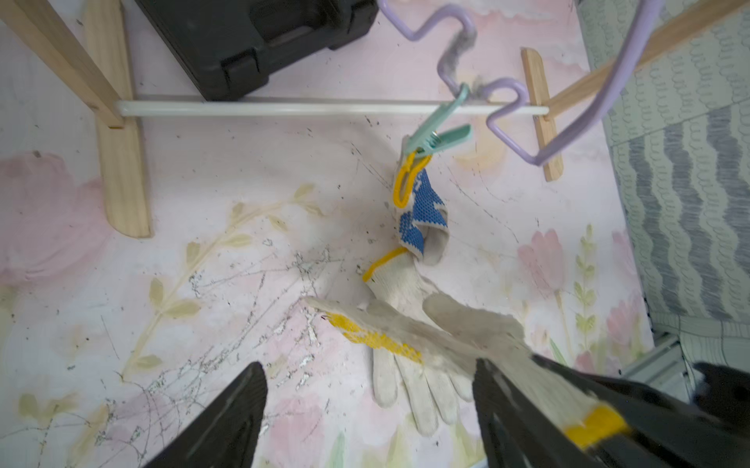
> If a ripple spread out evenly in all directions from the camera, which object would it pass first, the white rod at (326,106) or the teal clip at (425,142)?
The teal clip.
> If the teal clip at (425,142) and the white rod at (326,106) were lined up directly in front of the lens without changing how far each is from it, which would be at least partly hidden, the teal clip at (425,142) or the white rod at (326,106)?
The white rod.
